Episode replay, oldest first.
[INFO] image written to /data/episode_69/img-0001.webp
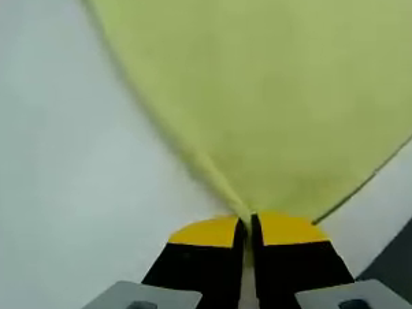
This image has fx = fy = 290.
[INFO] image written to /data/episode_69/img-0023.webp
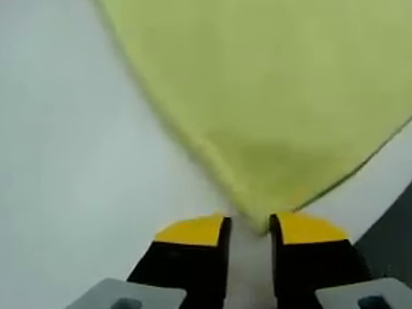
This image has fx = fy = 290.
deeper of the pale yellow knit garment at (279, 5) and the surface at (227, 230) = The pale yellow knit garment at (279, 5).
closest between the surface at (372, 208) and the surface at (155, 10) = The surface at (372, 208).
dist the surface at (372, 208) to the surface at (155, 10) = 16.8 centimetres.
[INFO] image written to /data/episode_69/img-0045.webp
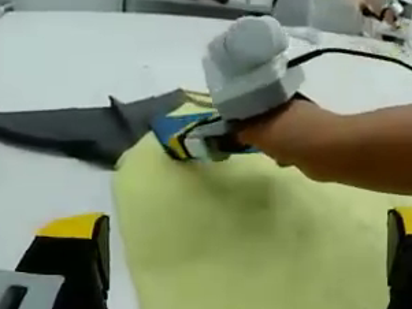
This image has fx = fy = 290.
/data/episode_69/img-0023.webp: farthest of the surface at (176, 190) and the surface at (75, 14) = The surface at (75, 14).
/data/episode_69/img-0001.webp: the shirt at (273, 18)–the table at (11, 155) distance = 17.8 centimetres.
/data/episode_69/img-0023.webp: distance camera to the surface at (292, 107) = 14.3 centimetres.
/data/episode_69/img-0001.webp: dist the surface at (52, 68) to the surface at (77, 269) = 11.6 centimetres.
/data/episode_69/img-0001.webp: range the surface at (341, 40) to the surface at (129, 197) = 14.8 centimetres.
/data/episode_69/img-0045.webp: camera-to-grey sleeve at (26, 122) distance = 33.7 centimetres.
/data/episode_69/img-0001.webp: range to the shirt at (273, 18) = 15.6 centimetres.
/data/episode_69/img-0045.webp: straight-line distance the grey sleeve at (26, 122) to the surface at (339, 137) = 36.7 centimetres.
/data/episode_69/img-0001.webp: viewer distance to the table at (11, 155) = 14.5 centimetres.
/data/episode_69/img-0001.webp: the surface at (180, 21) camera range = 15.9 centimetres.
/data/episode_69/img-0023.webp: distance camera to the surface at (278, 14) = 15.6 centimetres.
